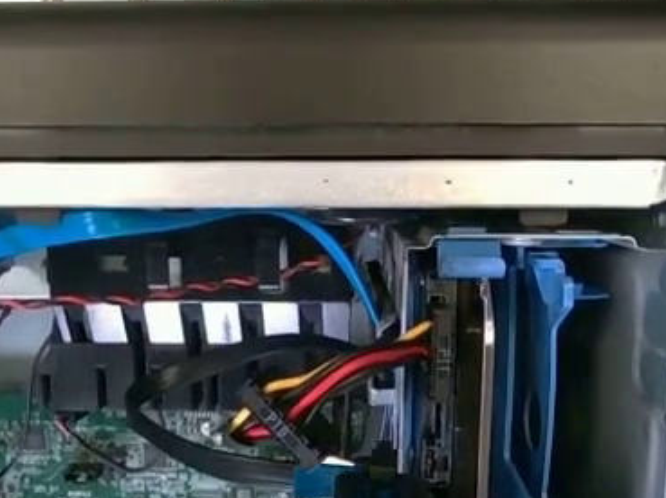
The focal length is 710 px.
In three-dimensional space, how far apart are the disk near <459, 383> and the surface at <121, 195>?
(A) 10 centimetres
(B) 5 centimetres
A
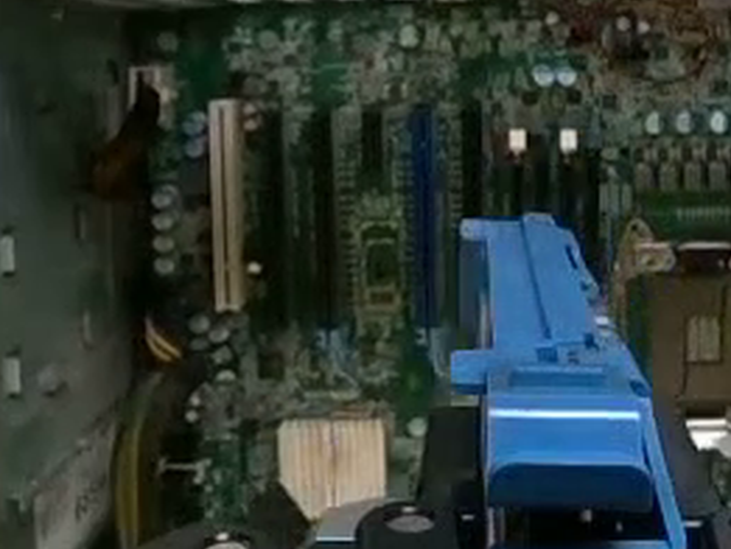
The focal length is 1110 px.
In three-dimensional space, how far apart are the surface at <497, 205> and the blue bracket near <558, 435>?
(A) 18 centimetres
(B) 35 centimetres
B
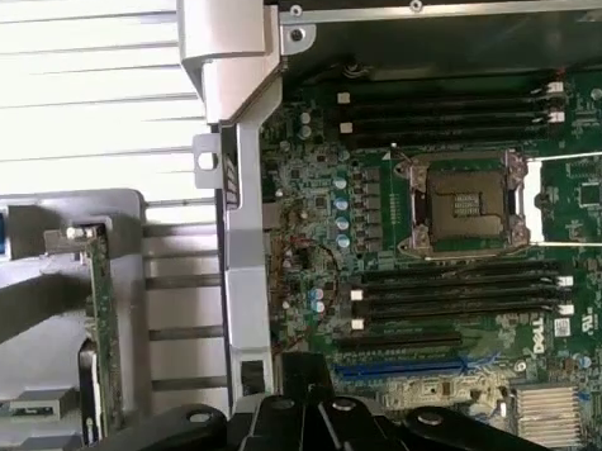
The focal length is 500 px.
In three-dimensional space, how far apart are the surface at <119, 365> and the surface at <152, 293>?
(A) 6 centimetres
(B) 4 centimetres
A
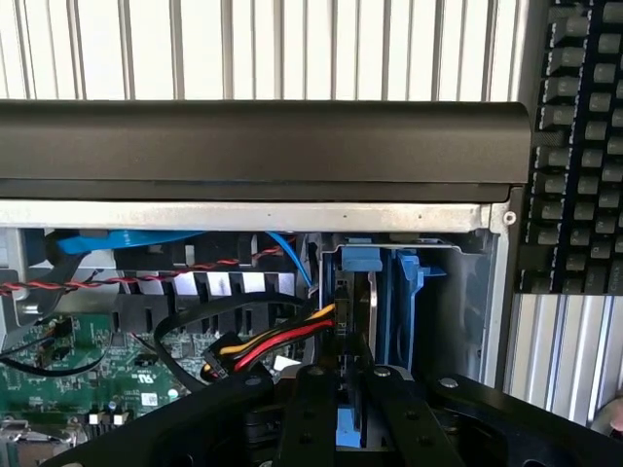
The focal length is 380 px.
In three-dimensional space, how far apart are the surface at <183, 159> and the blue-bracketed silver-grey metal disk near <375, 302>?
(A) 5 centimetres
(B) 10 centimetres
B
